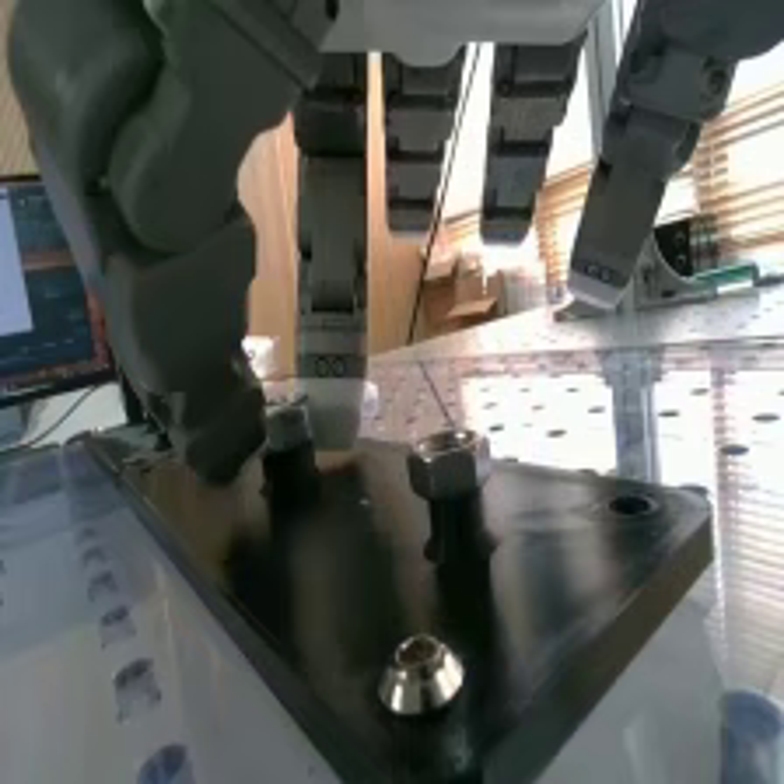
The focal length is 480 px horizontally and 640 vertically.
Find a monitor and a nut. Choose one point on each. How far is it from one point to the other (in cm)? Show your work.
Monitor: pixel (54, 337), depth ~ 89.8 cm
Nut: pixel (446, 463), depth ~ 7.7 cm
Difference in the image plane ~ 66.0 cm
Depth difference = 89.8 - 7.7 = 82.1 cm
Distance = sqrt(difference in the image plane**2 + depth difference**2) = sqrt(66.0**2 + 82.1**2) = 105.3 cm
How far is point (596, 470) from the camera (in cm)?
12.2
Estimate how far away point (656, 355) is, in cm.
24.1
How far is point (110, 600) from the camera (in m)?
0.111
